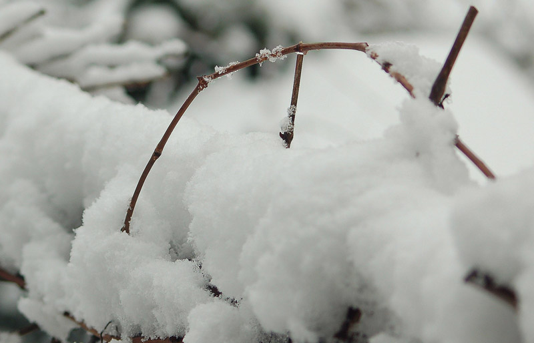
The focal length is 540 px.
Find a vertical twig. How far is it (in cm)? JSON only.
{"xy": [451, 58], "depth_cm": 35.9}
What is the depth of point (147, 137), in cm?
51.2
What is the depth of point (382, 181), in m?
0.347
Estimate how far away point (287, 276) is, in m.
0.339
